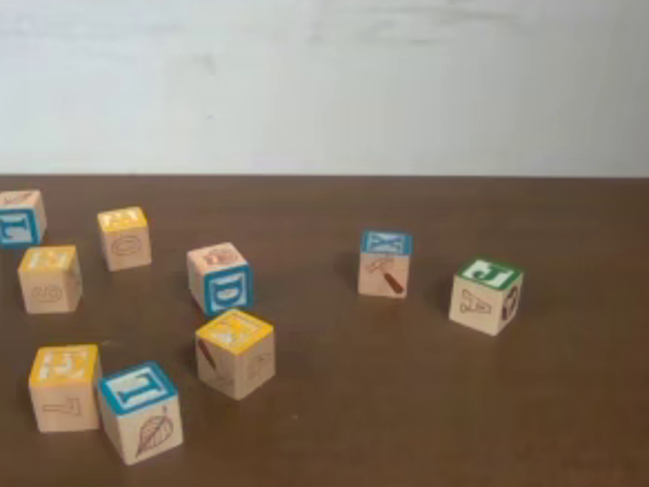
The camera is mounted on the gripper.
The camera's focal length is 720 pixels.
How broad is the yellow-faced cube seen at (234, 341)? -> Approx. 39 millimeters
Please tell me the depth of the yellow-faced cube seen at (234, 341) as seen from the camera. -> Approx. 368 millimeters
